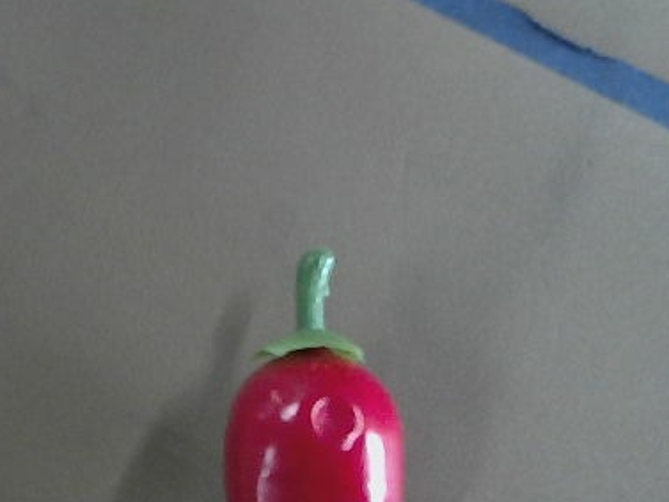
(1) Can you tell how far the surface at <606, 183> is from the camera?
a) 19.4 cm
b) 9.0 cm
Solution: a
(2) Which sits closer to the camera, the surface at <313, 353> or the surface at <220, 50>, in this frame?
a) the surface at <313, 353>
b) the surface at <220, 50>
Solution: a
(3) Depth estimate for the surface at <149, 50>, please.
a) 18.2 cm
b) 12.2 cm
Solution: a
(4) Report the depth value at the surface at <597, 398>.
a) 81.3 cm
b) 18.8 cm
c) 9.0 cm
d) 39.1 cm
Solution: b
